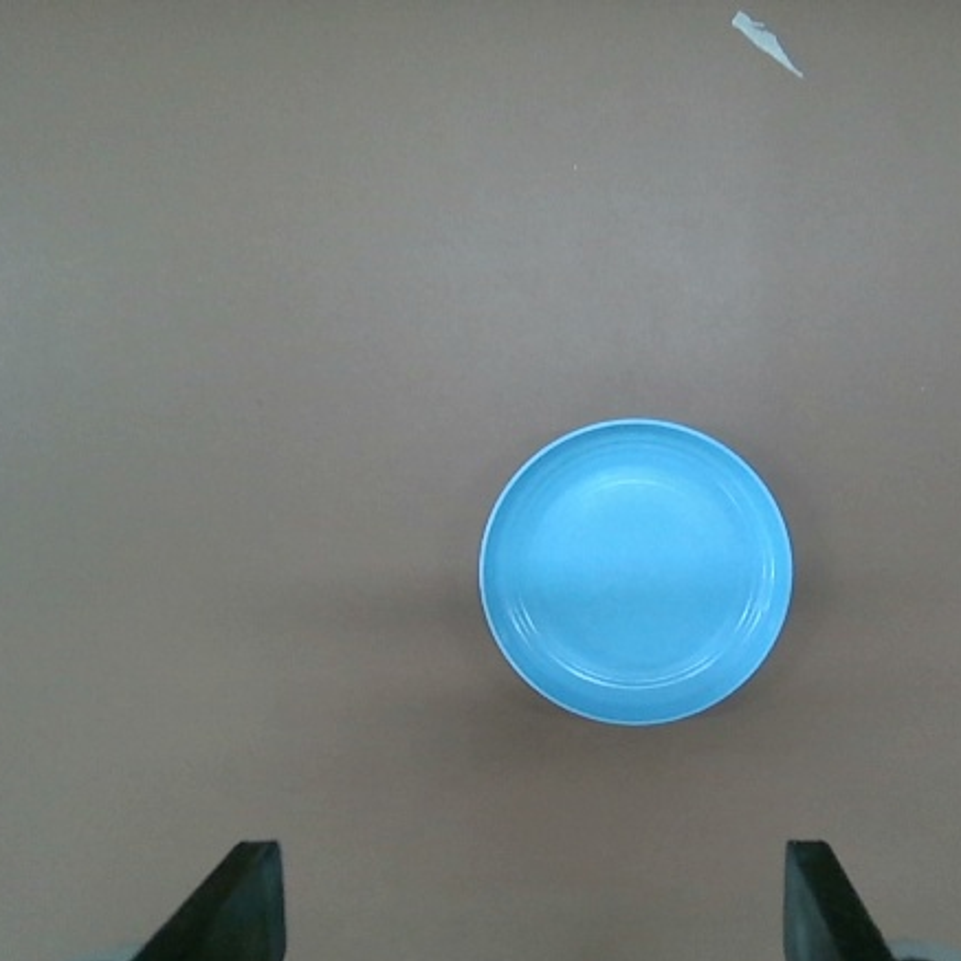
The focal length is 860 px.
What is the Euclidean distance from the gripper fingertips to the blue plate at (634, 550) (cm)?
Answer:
approx. 39.7 cm
